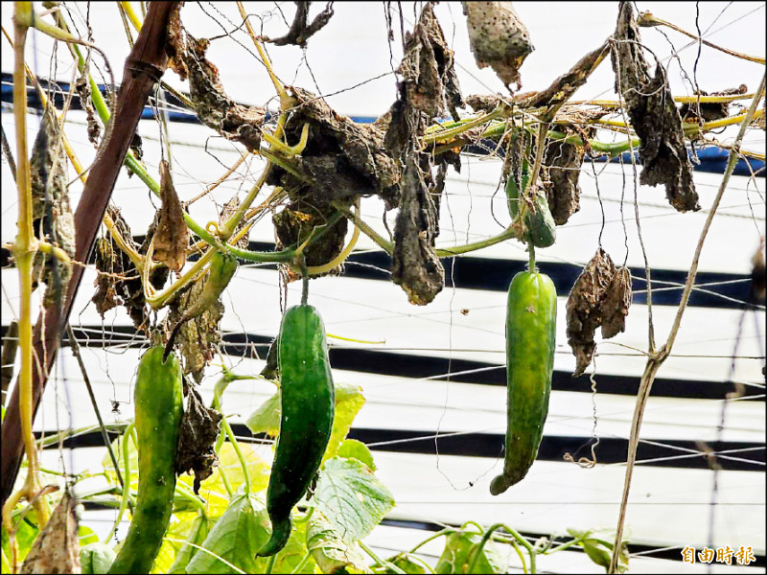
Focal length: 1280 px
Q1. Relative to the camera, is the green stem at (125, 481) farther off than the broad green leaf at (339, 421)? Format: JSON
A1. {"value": false}

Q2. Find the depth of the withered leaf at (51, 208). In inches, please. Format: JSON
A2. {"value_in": 38.2}

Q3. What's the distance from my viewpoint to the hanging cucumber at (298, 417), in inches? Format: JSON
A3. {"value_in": 43.2}

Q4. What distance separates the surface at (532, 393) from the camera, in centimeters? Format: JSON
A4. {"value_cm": 113.6}

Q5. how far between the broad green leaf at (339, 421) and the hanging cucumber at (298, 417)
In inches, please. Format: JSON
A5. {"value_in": 22.6}

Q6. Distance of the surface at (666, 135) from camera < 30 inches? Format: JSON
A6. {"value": false}

